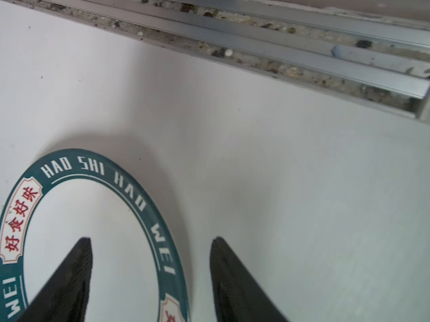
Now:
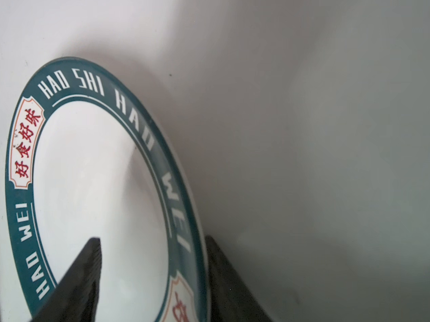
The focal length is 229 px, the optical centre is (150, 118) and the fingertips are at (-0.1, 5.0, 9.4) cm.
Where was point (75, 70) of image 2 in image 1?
[80, 157]
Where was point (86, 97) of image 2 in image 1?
[86, 176]
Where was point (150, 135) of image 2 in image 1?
[142, 200]
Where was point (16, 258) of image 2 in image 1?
out of view
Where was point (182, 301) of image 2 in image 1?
[171, 315]
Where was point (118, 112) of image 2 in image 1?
[115, 186]
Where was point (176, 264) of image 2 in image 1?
[165, 288]
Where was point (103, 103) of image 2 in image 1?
[102, 180]
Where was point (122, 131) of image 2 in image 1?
[118, 199]
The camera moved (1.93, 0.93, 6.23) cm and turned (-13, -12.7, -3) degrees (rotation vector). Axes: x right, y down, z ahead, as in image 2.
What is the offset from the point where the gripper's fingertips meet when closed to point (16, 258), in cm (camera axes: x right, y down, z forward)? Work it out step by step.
Match in image 1: out of view, so can't triangulate
Estimated depth: about 18.0 cm
Right of the camera: about -10.7 cm
Down from the camera: about 10.4 cm
From the fingertips = (right, down, depth) - fingertips = (-10.7, 10.4, 18.0) - (-0.1, 5.0, 9.4) = (-10.6, 5.4, 8.6) cm
Is that point where the fingertips would close? no
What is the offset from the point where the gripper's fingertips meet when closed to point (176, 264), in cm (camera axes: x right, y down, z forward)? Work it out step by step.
Match in image 1: (165, 288)
Lens distortion: small, but non-square pixels can throw off triangulation
Estimated depth: about 9.2 cm
Right of the camera: about 1.1 cm
Down from the camera: about 5.5 cm
From the fingertips = (right, down, depth) - fingertips = (1.1, 5.5, 9.2) - (-0.1, 5.0, 9.4) = (1.2, 0.5, -0.2) cm
Is that point where the fingertips would close? yes
